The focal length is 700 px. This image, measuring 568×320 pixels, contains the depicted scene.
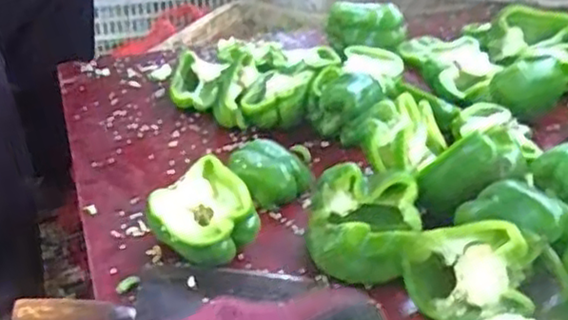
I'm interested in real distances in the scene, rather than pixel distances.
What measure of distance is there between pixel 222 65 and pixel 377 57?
0.18 meters

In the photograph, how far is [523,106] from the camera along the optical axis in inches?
31.30

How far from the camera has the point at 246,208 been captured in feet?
2.01

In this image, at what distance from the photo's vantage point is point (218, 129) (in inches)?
31.55

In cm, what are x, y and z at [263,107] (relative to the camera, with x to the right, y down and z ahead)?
(-2.4, -5.7, 77.6)

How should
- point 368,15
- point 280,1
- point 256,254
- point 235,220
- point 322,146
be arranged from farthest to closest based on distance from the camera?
point 280,1
point 368,15
point 322,146
point 256,254
point 235,220

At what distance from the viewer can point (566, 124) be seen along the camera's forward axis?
2.660ft

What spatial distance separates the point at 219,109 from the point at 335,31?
194mm

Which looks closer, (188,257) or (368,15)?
(188,257)

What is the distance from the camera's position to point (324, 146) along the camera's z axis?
0.79 meters

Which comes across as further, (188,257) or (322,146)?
(322,146)

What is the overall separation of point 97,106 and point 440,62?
0.40m

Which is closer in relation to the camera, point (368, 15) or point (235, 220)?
point (235, 220)

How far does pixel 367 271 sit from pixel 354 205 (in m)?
0.07

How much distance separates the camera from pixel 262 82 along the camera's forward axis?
799mm

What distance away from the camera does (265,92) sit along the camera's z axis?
2.575 feet

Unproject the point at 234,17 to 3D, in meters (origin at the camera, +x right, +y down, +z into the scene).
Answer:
(-0.081, -0.226, 1.141)

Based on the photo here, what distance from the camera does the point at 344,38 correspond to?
89.0 centimetres

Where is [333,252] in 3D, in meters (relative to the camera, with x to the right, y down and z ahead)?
(0.041, 0.079, 0.597)

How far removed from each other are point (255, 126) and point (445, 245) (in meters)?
0.28

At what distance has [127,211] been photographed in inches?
26.87

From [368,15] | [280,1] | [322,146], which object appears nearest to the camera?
[322,146]

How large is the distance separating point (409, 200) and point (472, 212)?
0.178ft
